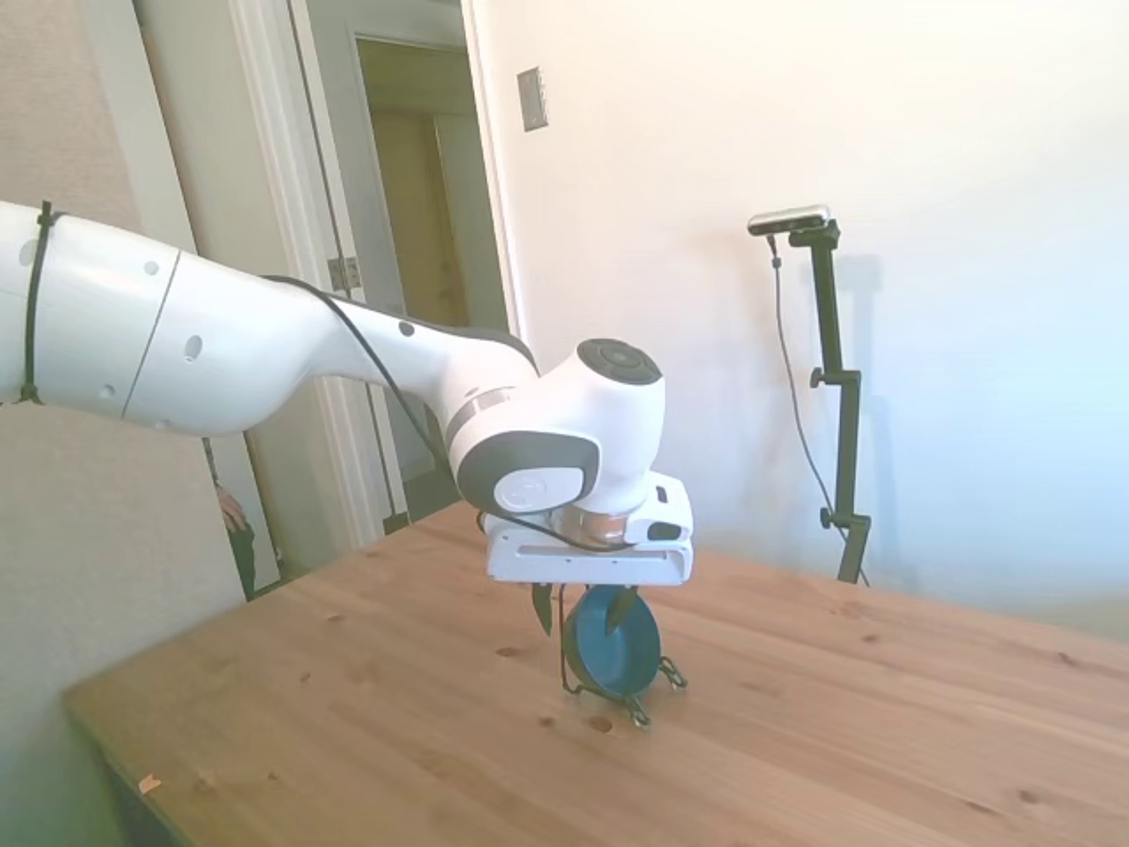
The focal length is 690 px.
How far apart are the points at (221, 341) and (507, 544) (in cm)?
32.4
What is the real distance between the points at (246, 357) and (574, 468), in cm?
23.8
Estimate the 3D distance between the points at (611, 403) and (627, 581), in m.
0.23
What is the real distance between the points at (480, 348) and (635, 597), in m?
0.30
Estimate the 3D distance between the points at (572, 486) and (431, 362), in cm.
16.2
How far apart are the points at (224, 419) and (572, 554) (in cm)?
34.0
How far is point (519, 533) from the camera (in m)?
0.63
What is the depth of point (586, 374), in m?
0.52
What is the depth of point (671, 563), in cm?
66.1
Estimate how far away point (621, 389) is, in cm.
51.8
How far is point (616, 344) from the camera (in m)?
0.55
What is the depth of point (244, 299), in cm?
41.5
